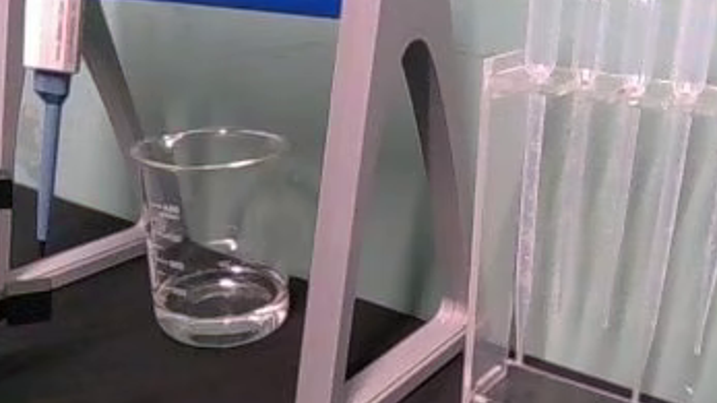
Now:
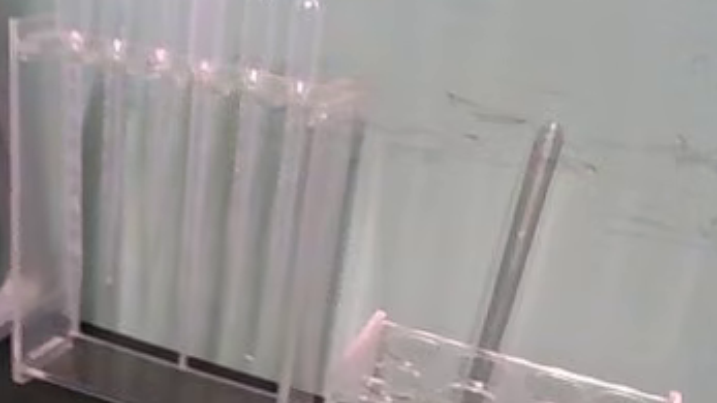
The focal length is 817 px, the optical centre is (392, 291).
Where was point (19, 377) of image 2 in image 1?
out of view
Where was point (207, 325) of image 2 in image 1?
[647, 355]
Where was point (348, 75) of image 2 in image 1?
out of view
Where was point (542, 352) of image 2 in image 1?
out of view
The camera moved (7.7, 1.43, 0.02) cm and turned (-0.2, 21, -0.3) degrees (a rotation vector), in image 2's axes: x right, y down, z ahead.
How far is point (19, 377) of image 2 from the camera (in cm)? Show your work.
Same point in image 1: out of view, so can't triangulate
Estimated depth ≈ 42.6 cm
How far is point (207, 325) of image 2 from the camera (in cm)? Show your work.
Same point in image 1: (647, 355)
Lens distortion: small
Corrected for the turn = (647, 355) rotated by (0.2, -21, 0.3) degrees = (339, 350)
Parallax in x = 339 − 207 = 132 px
Pixels from centre = 339 − 392 = -53 px
Depth = (focal length × move right − pixels from centre × move ahead) ÷ parallax = (817 × 7.7 − (-53) × 0.02) ÷ 132 = (6290.9 − (-1.06)) ÷ 132 = 6291.96 ÷ 132 = 47.7 cm
